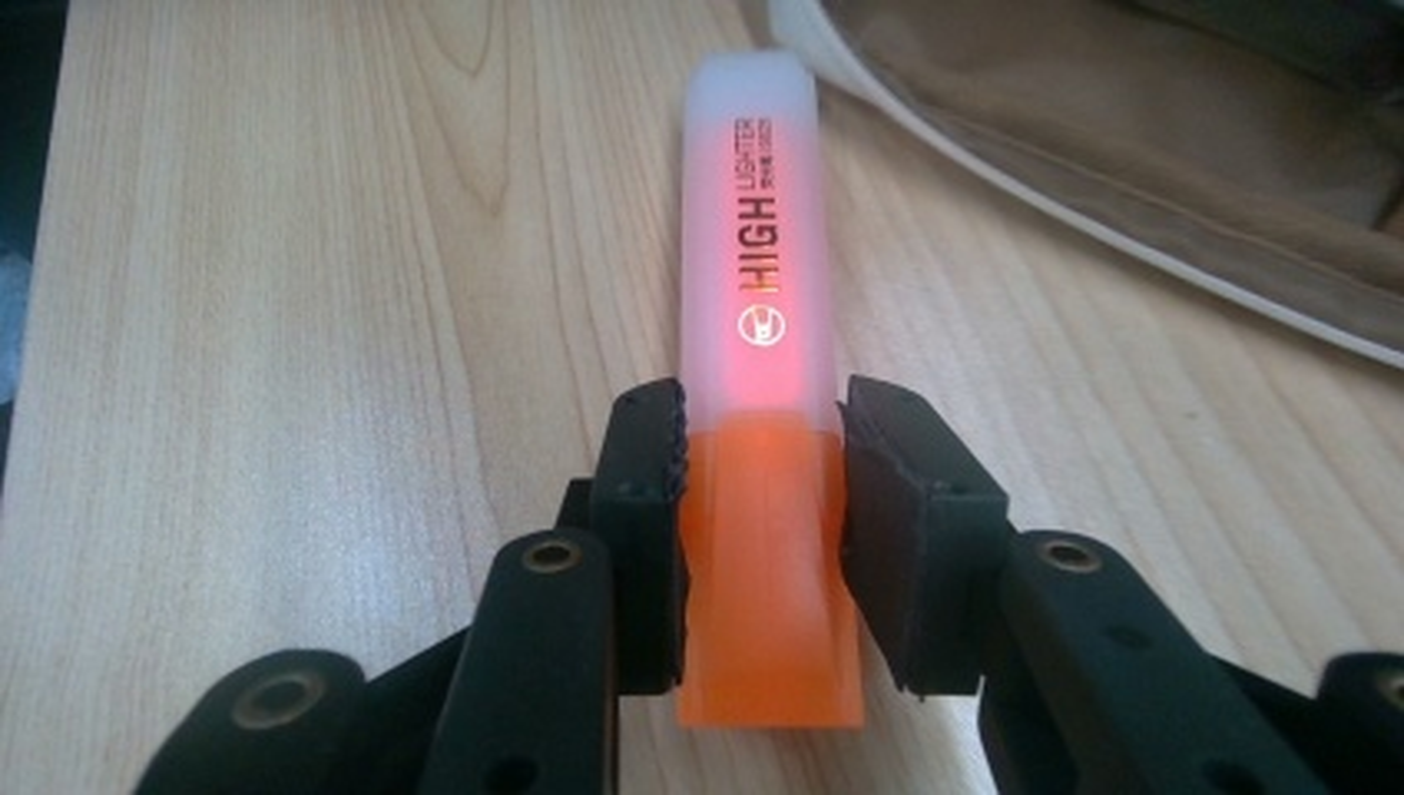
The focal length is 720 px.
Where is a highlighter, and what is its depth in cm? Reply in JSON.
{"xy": [773, 621], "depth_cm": 7.9}
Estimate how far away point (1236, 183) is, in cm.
12.9
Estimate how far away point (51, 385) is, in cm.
13.9
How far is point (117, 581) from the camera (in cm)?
12.2
